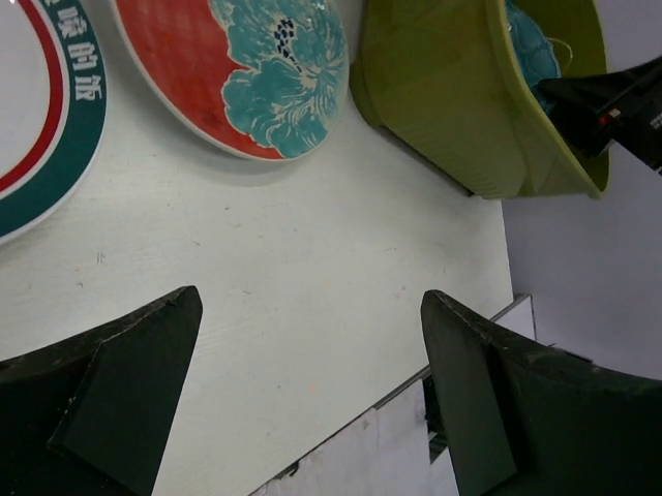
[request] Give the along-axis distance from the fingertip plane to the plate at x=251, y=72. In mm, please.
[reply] 234 millimeters
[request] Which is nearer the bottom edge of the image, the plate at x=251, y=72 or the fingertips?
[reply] The fingertips
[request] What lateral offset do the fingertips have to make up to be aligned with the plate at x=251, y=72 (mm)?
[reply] Left 54 millimeters
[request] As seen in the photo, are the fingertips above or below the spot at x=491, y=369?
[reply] Above
